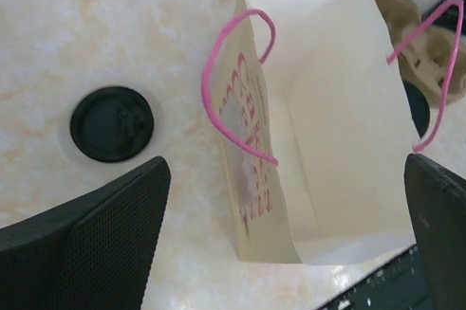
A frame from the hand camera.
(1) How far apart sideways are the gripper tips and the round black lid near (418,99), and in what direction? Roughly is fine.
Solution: The lateral offset of the round black lid near (418,99) from the gripper fingertips is 165 mm right.
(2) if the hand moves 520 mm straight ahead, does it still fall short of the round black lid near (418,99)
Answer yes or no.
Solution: no
